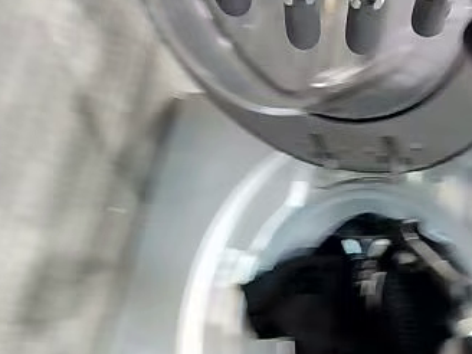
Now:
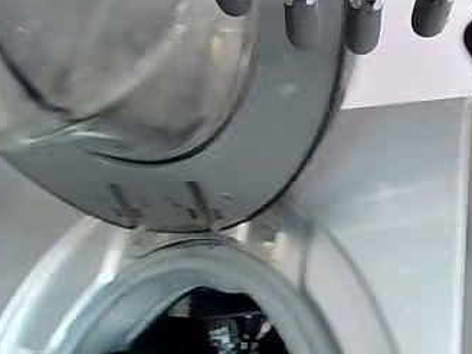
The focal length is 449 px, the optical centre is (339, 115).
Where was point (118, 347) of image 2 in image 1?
[302, 253]
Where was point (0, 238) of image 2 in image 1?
[198, 167]
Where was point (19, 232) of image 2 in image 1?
[213, 163]
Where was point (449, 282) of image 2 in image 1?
out of view
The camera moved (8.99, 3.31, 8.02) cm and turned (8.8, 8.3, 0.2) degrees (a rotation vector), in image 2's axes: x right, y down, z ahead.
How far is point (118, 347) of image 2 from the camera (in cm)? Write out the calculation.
Match in image 1: (302, 253)
Lens distortion: small
Corrected for the turn = (302, 253) rotated by (-8.8, -8.3, -0.2) degrees = (231, 338)
Parallax in x = 231 − 118 = 113 px
Pixels from centre = 231 − 339 = -108 px
Depth = (focal length × move right − pixels from centre × move ahead) ÷ parallax = (449 × 8.99 − (-108) × 8.02) ÷ 113 = (4036.51 − (-866.16)) ÷ 113 = 4902.67 ÷ 113 = 43.4 cm
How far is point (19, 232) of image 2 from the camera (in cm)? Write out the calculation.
Match in image 1: (213, 163)
Lens distortion: small
Corrected for the turn = (213, 163) rotated by (-8.8, -8.3, -0.2) degrees = (134, 240)
Parallax in x = 134 − 19 = 115 px
Pixels from centre = 134 − 339 = -205 px
Depth = (focal length × move right − pixels from centre × move ahead) ÷ parallax = (449 × 8.99 − (-205) × 8.02) ÷ 115 = (4036.51 − (-1644.1)) ÷ 115 = 5680.61 ÷ 115 = 49.4 cm
